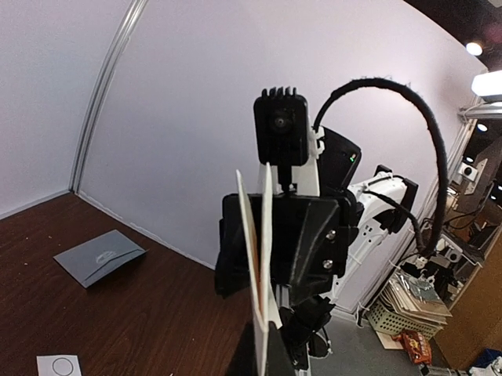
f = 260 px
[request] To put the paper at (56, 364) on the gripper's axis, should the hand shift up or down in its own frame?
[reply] down
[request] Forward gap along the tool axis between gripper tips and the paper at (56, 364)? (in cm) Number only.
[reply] 6.5
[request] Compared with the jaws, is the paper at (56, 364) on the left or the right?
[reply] left
